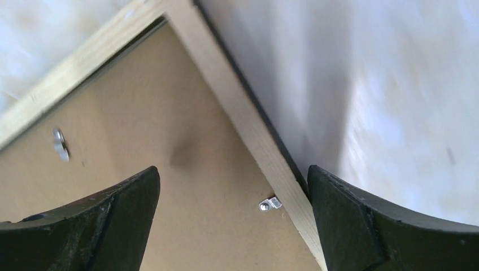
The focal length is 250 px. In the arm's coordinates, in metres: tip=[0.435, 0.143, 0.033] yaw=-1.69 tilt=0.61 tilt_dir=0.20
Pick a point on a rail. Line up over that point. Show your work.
Rail: at (248, 124)
Spot straight below the gripper: (236, 165)
Error right in the picture ≈ 0.008 m
Error up in the picture ≈ 0.028 m
Picture right, in the arm's axes = (cos(yaw), sin(yaw)) = (cos(-1.69), sin(-1.69)) = (-0.119, -0.993)
Picture up, in the arm's axes = (-sin(yaw), cos(yaw)) = (0.993, -0.119)
Move = error right × picture right + error up × picture up = 0.008 × (-0.119, -0.993) + 0.028 × (0.993, -0.119) = (0.027, -0.011) m
Target = tip + move = (0.435, 0.143) + (0.027, -0.011) = (0.462, 0.132) m
Distance to move = √(0.027² + (-0.011)²) = 0.029 m
Lined up already (within 0.02 m)? 0.029 ≥ 0.02, so no
